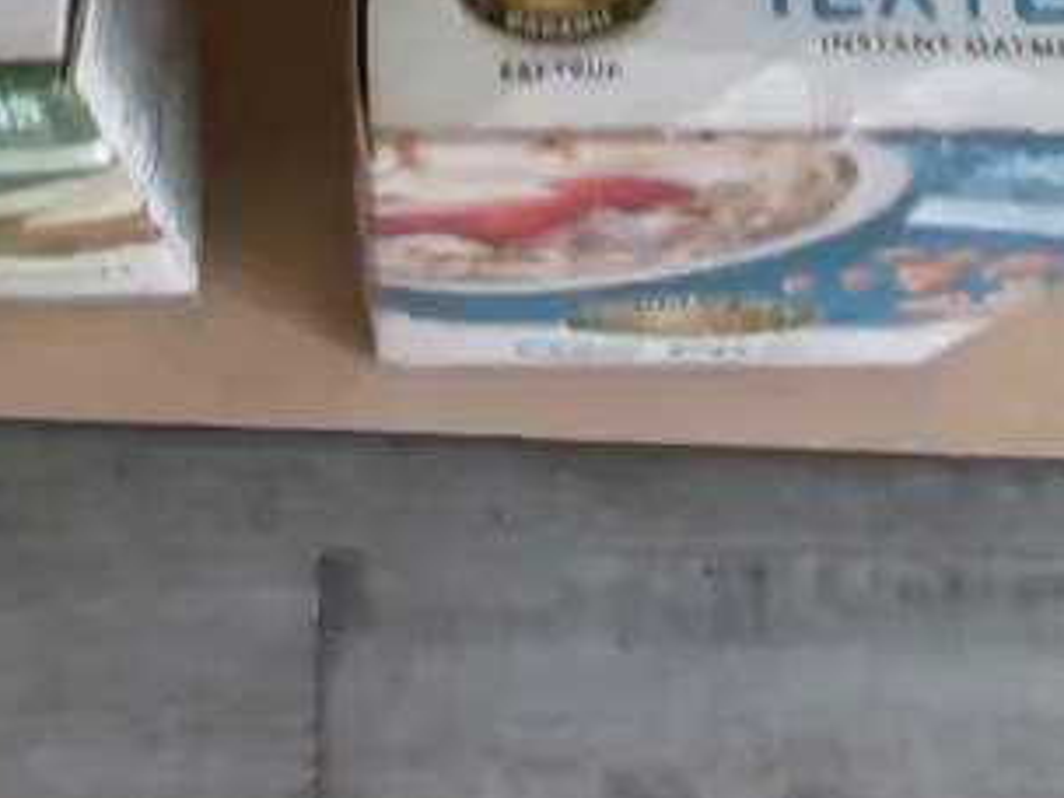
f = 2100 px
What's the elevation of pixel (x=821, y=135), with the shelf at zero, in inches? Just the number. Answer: 8.0
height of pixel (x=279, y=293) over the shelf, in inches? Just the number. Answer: 0.0
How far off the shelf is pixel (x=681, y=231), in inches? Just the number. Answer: 5.8
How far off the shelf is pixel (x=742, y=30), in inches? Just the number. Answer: 8.1
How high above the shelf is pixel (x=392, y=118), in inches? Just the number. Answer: 8.0
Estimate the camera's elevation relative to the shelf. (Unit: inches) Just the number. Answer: 19.3
